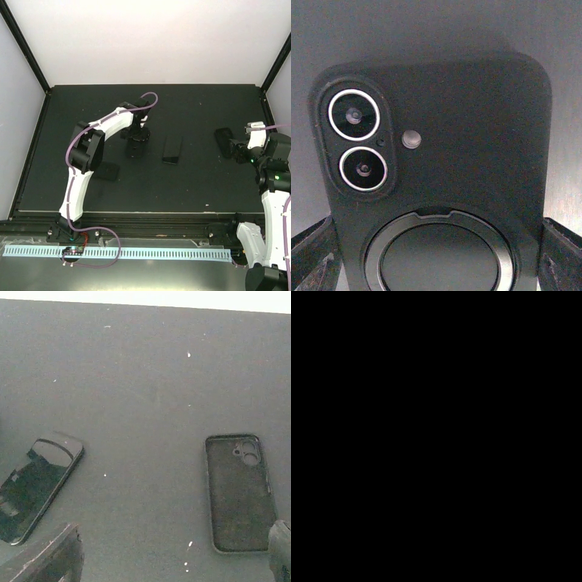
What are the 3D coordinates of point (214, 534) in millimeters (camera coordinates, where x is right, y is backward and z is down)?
(76, -310, 107)

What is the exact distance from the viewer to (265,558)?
29.1 centimetres

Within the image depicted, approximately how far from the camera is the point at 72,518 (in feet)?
1.137

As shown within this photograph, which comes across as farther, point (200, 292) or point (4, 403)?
point (200, 292)

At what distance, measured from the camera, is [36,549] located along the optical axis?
7.7cm

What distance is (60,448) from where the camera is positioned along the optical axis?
40.5 centimetres

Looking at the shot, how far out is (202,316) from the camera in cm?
54.0

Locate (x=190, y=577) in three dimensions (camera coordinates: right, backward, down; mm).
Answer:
(47, -292, 145)

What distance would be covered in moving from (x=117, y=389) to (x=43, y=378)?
0.135 meters

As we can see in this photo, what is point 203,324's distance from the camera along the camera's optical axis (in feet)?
1.726

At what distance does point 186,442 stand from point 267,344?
0.242 metres

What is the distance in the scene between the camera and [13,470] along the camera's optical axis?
396mm

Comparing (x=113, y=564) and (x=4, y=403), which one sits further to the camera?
(x=4, y=403)

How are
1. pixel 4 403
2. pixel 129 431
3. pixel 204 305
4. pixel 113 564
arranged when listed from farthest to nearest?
pixel 204 305
pixel 4 403
pixel 129 431
pixel 113 564

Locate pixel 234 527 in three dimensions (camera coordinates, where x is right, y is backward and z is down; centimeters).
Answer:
(9.8, -31.1, 10.0)

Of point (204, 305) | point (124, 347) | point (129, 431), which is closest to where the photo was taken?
point (129, 431)

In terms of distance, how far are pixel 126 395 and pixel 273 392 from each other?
223 mm

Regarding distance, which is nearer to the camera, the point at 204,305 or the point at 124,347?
the point at 124,347

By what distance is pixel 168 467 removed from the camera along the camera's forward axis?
0.367 m

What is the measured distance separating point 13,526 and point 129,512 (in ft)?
0.455

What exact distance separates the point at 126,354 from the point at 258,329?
24.0 cm

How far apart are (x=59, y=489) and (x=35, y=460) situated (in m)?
0.060

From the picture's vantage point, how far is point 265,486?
0.331 metres
